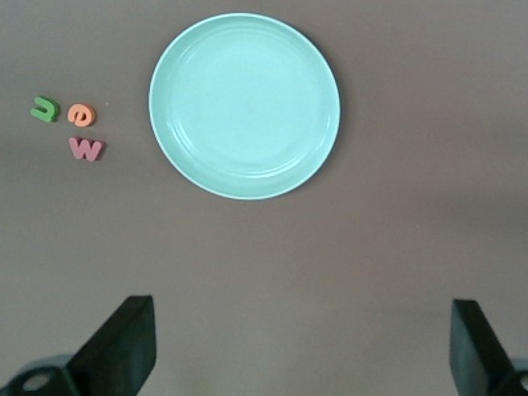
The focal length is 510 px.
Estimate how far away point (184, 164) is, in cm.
54.8
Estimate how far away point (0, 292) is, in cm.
61.6
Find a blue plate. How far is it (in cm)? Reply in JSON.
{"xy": [243, 93], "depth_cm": 54.1}
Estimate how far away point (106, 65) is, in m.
0.541
